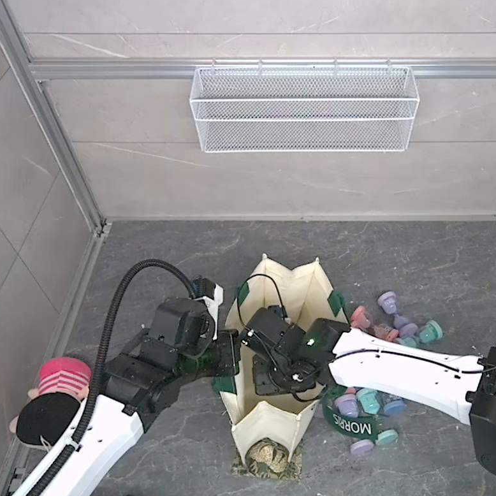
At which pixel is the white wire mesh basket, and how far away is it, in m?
(381, 111), 0.911 m
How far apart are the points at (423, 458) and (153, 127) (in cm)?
89.2
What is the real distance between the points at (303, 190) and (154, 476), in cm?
72.7
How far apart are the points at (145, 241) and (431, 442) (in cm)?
81.2
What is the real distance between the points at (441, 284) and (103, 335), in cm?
80.1
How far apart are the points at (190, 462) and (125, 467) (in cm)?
11.7
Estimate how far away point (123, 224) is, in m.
1.226
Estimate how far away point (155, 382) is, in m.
0.531
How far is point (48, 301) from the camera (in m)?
1.058
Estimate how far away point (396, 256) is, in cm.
115.9
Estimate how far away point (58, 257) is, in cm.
98.1
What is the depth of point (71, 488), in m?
0.444
